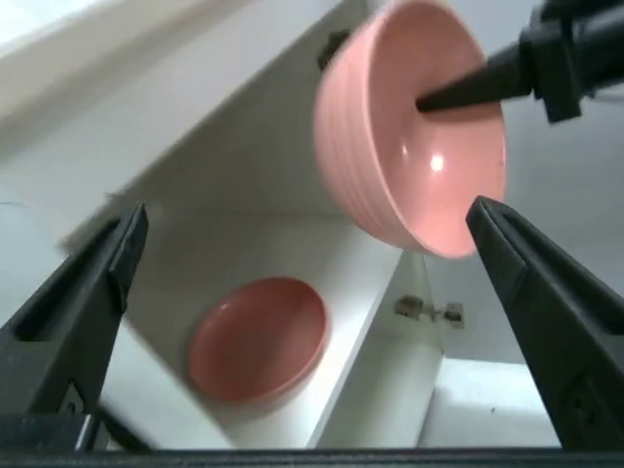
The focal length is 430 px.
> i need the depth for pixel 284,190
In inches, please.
24.7 in.
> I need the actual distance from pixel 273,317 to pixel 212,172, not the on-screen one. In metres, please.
0.271 m.
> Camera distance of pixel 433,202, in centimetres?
30.8 cm.
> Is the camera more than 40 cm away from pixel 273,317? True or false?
True.
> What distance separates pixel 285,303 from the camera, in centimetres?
52.1 cm.
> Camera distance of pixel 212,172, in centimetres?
66.1 cm.
